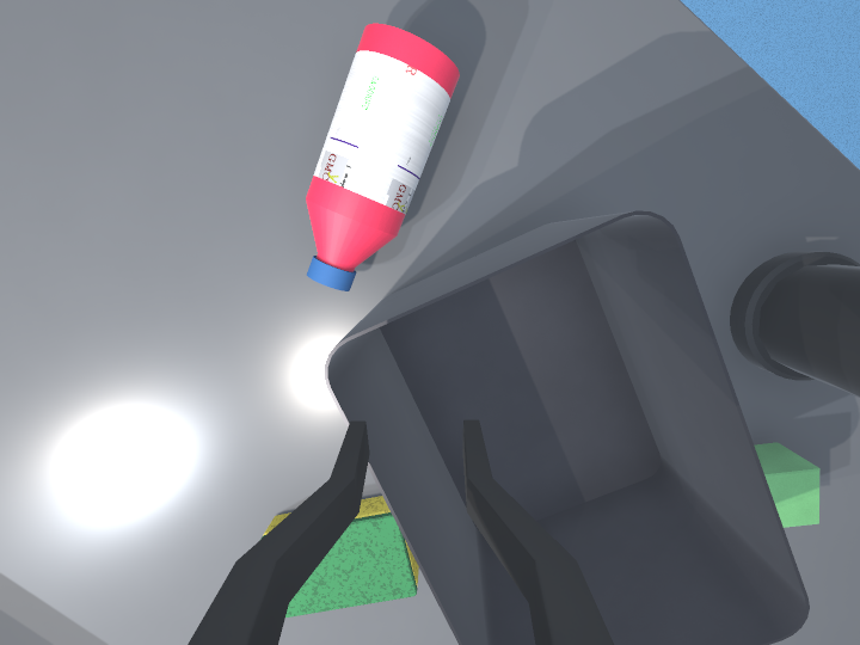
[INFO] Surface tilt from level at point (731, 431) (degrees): 90
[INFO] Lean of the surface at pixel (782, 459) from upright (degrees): 0
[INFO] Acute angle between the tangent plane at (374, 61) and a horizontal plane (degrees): 25
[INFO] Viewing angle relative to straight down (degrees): 11
